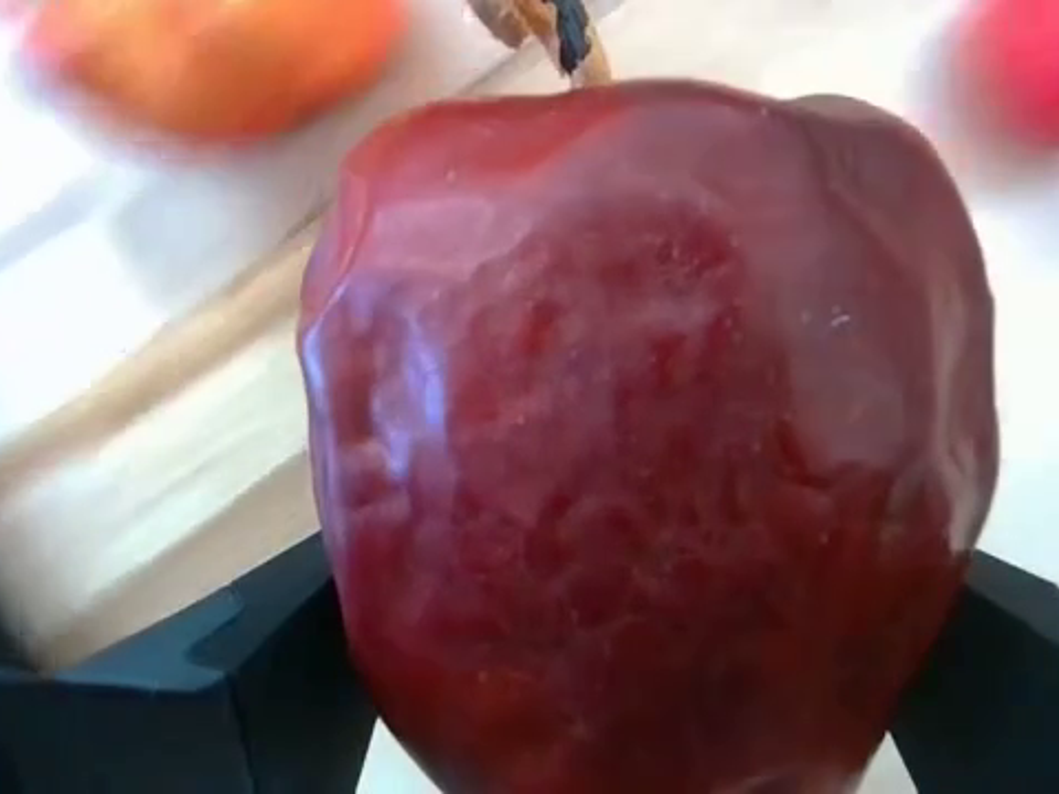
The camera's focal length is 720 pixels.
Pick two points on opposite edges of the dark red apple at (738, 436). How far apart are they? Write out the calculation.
Real size ≈ 6.8 cm
Endpoints: (312, 436), (998, 436)
Size in pixels = 998 − 312 = 686 px
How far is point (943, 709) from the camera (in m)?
0.078
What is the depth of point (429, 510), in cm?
6.2
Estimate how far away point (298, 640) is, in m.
0.069
